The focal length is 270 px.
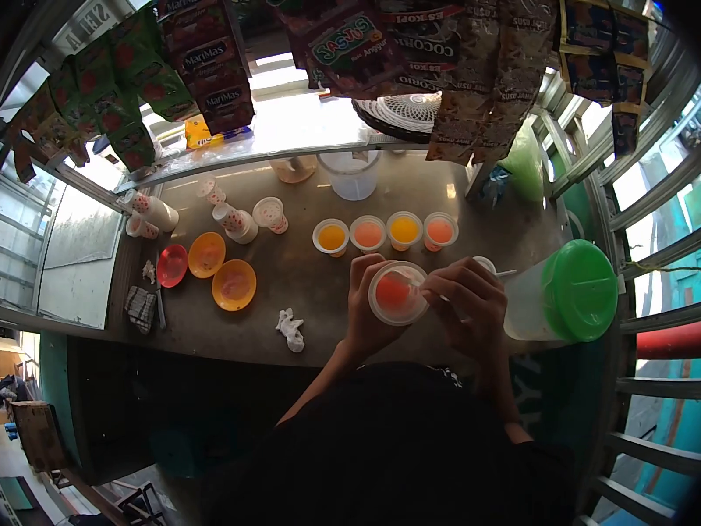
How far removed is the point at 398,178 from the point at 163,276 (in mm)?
692

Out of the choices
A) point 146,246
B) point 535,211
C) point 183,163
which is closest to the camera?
point 183,163

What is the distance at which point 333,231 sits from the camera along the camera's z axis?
0.533 m

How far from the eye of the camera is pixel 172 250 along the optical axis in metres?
0.642

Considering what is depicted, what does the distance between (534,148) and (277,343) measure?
738 millimetres

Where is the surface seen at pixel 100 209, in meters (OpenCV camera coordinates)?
(-0.892, -0.202, 0.636)

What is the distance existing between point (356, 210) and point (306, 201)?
12.6 centimetres

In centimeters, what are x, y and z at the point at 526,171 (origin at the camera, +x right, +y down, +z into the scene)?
(40.5, -21.2, 49.4)

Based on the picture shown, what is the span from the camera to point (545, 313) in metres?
0.323

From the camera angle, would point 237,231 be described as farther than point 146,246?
No

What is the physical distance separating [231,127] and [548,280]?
50.6 centimetres

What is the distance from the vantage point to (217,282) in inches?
23.67

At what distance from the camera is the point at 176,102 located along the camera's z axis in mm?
249

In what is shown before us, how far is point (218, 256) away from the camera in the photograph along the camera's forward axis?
645 millimetres

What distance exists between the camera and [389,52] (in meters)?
0.184

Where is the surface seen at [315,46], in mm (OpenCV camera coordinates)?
(-29, -196, 184)

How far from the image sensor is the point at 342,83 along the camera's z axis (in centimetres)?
21.9

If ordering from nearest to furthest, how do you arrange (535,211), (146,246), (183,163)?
(183,163) < (535,211) < (146,246)

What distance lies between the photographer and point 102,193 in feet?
1.591

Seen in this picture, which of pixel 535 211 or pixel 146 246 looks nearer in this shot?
pixel 535 211

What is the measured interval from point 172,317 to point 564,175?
3.618 ft

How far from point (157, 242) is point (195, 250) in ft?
0.645
